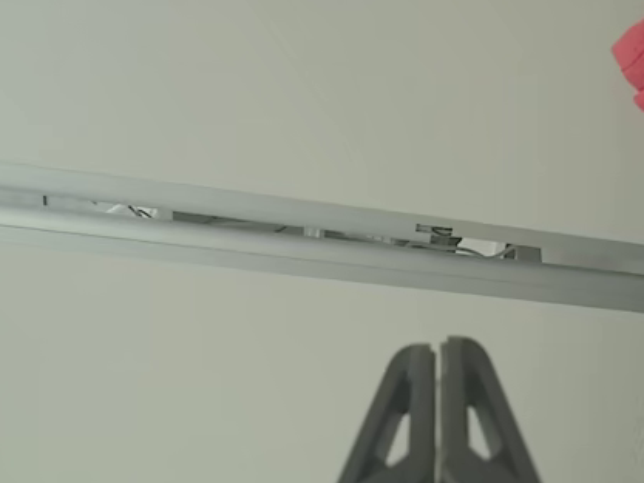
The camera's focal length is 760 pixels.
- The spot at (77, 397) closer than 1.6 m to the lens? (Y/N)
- Y.
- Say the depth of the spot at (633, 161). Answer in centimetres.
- Around 65.5 cm.
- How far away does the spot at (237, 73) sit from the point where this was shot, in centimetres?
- Around 68.1 cm.
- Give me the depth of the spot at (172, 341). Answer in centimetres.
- Around 78.9 cm.
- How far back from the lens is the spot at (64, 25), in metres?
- Around 0.685 m.
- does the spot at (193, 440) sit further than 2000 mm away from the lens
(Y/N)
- N.
